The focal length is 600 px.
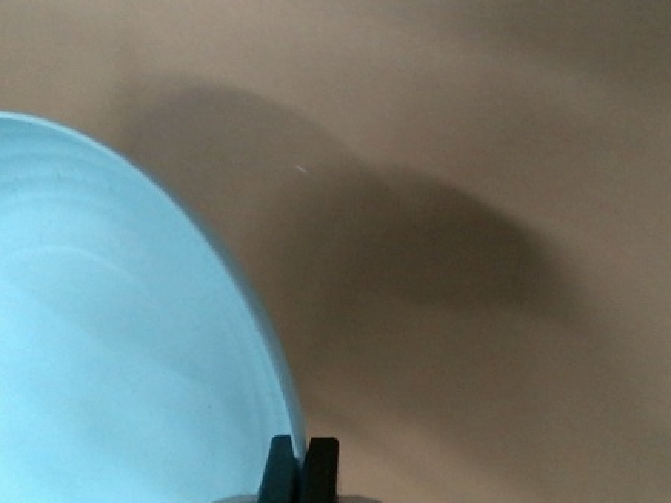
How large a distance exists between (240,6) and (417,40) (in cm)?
8.0

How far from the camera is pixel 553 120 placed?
0.188m

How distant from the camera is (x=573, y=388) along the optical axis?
0.712ft

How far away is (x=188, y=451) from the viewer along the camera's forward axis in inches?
7.35

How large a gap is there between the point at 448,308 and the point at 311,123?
0.092m

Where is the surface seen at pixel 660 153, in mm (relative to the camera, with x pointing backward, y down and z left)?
(-174, -29, -97)

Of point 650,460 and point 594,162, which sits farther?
point 650,460

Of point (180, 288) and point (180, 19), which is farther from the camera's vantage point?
point (180, 19)

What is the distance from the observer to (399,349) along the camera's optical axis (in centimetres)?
25.5

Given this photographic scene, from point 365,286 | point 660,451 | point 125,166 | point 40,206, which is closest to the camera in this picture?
point 125,166

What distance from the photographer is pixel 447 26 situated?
19.7cm

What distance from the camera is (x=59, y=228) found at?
18.1cm

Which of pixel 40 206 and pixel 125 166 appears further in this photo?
pixel 40 206

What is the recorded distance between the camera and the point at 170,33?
267 mm

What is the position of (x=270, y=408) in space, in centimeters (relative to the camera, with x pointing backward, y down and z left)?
(-16.5, 4.3, 1.8)

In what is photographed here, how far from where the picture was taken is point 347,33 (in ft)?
0.715

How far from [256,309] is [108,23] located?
0.204 meters

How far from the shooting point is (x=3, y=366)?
20.8 centimetres

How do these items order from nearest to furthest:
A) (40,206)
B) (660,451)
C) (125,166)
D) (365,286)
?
(125,166) < (40,206) < (660,451) < (365,286)

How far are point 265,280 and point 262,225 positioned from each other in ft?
0.093

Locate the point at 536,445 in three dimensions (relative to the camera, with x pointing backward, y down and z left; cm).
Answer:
(-23.4, 7.7, -8.0)

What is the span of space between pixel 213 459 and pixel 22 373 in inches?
3.06

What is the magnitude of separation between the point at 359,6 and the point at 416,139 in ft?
0.168
